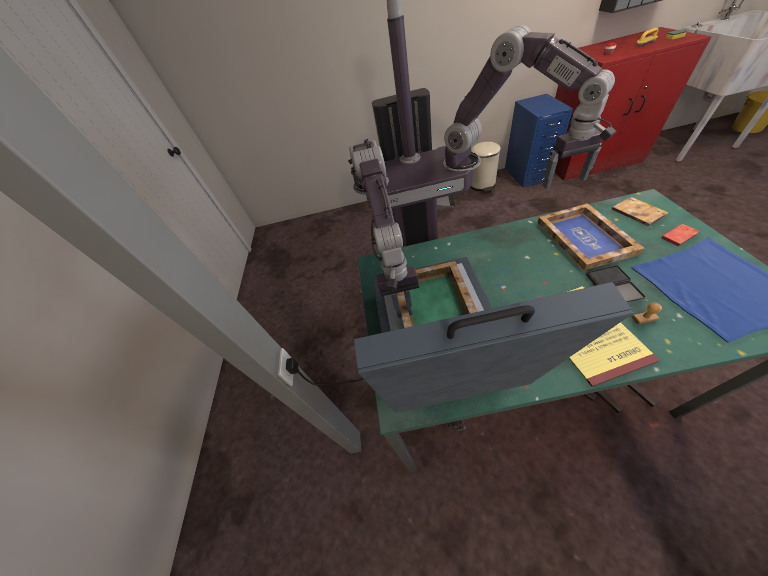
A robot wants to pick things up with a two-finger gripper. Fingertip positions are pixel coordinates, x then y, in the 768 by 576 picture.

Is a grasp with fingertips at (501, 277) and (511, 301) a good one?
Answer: No

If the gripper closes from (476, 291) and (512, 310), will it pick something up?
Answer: No

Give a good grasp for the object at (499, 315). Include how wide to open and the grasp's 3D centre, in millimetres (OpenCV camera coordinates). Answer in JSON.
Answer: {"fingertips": [[492, 349], [497, 301]], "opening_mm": 67, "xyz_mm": [144, 47, 369]}

